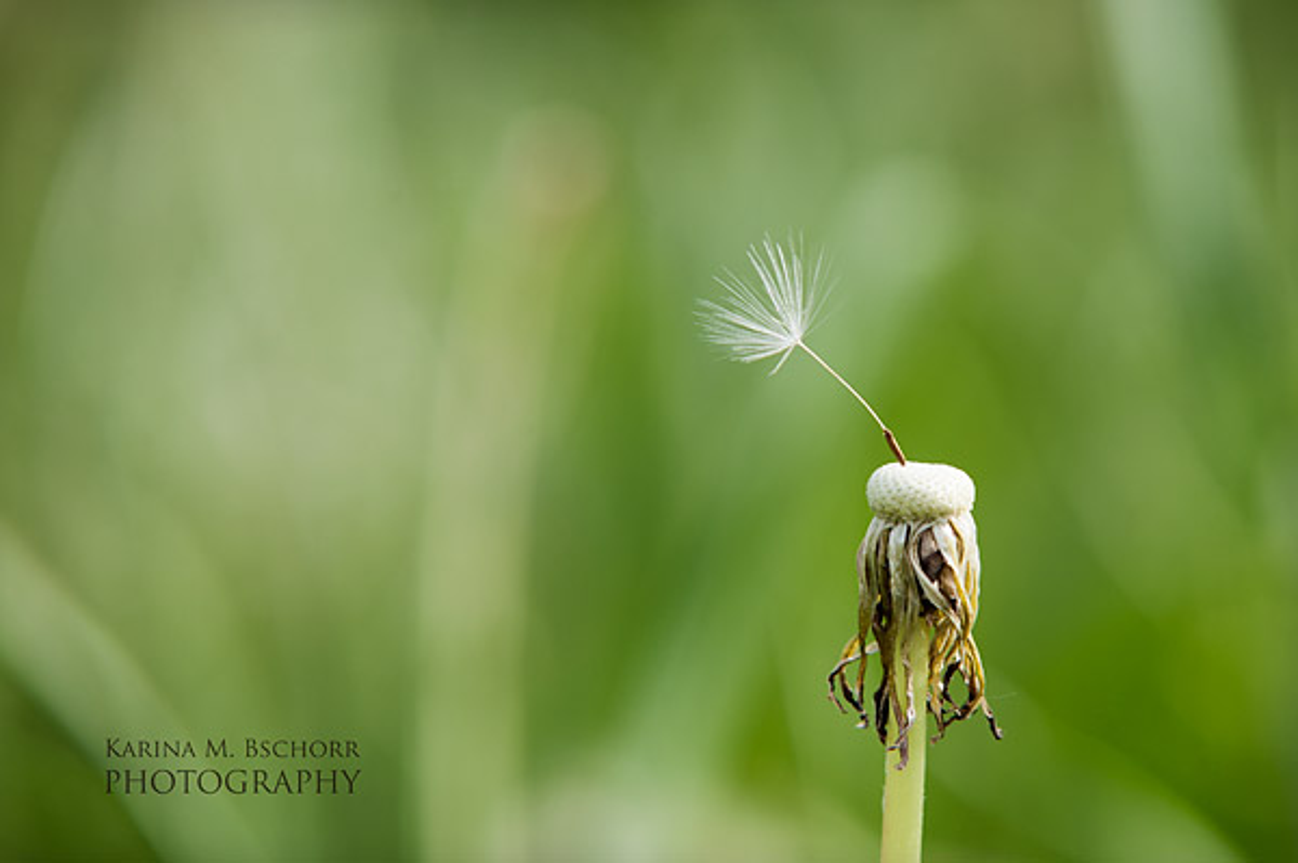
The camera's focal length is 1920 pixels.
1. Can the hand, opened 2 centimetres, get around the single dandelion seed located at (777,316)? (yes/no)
yes
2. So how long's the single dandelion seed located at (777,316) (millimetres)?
17 millimetres
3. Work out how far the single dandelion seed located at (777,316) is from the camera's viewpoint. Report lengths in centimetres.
12.6 centimetres
